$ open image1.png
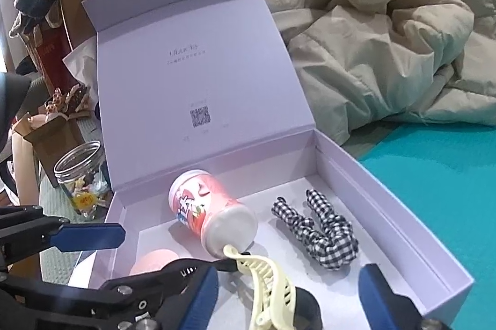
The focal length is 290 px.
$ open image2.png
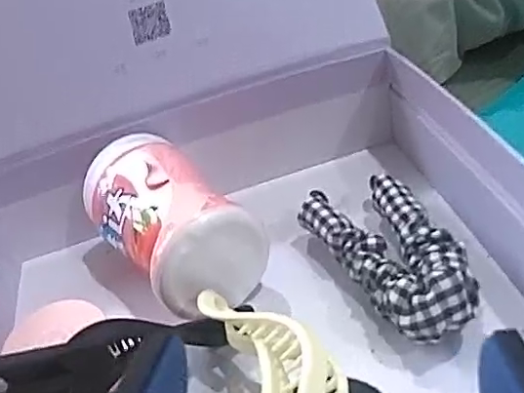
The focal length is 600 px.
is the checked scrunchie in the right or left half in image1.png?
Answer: Right
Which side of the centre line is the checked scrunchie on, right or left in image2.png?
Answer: Right
